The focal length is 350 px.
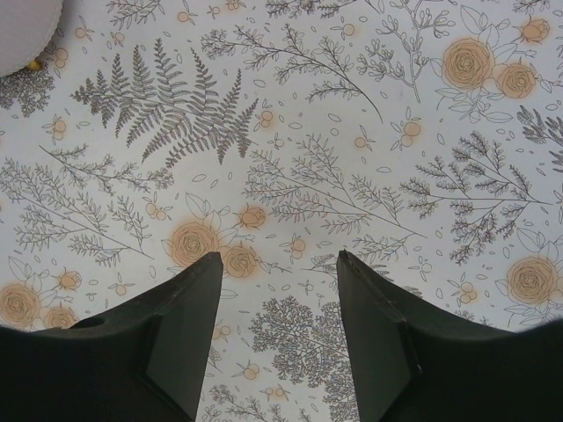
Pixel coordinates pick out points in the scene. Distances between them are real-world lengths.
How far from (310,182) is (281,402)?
0.192 metres

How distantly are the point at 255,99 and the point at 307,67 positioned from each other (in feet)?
0.161

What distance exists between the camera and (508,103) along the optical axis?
0.269 metres

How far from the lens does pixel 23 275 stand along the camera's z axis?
0.304 m

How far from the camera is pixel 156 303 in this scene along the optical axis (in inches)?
3.49

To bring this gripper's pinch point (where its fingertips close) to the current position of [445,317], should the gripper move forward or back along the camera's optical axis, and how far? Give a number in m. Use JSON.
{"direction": "back", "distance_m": 0.071}

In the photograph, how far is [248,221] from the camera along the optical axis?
0.289m

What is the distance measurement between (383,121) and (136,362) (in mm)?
259

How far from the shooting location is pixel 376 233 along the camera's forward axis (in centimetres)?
28.3

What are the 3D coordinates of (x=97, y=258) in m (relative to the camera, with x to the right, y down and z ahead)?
(-0.161, 0.038, 0.299)

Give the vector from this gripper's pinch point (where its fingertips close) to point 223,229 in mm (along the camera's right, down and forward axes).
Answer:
(-47, -7, 141)

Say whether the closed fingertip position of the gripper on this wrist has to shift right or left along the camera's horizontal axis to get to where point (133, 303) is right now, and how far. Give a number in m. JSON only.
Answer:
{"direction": "left", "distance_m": 0.037}

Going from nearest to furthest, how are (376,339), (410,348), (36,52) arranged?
(410,348) < (376,339) < (36,52)

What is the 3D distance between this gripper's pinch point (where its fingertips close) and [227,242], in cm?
14.9

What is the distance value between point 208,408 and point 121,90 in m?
0.284

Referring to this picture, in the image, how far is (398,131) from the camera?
0.905 ft

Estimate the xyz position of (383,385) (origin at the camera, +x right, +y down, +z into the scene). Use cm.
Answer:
(2.4, 4.0, 8.1)

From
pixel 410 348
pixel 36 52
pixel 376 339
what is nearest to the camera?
pixel 410 348

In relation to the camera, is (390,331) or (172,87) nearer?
(390,331)

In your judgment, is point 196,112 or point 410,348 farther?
point 196,112

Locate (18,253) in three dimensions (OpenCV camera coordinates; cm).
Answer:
(-23.4, 3.4, 30.3)

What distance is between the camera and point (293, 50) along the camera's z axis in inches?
10.87

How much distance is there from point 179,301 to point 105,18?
0.961ft

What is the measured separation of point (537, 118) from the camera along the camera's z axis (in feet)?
0.882

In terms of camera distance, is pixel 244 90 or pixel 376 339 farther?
pixel 244 90

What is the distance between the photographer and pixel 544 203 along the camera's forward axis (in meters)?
0.273
